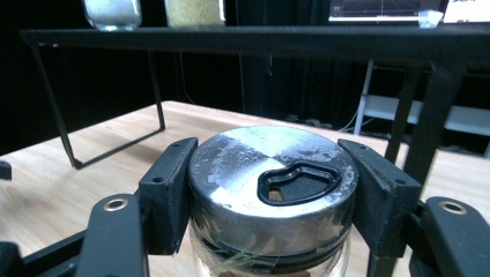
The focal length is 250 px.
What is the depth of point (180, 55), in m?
1.587
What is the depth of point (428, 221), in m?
0.061
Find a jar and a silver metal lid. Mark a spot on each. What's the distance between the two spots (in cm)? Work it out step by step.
Jar: at (111, 14), depth ≈ 26.8 cm
Silver metal lid: at (258, 164), depth ≈ 8.2 cm
Gap across the image ≈ 20.6 cm
Depth gap = 26.8 - 8.2 = 18.6 cm
Straight-line distance = sqrt(gap across the image^2 + depth gap^2) = sqrt(20.6^2 + 18.6^2) = 27.8 cm
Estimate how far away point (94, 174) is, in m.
0.404
